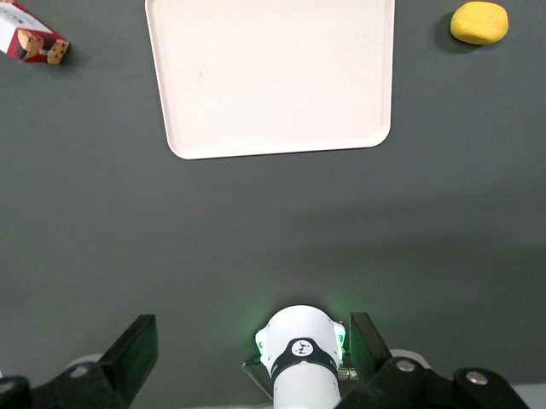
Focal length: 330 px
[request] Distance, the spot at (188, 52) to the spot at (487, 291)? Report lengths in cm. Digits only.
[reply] 69.9
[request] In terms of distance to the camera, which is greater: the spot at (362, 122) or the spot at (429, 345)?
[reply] spot at (429, 345)
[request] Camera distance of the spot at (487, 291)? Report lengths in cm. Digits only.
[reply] 65.0
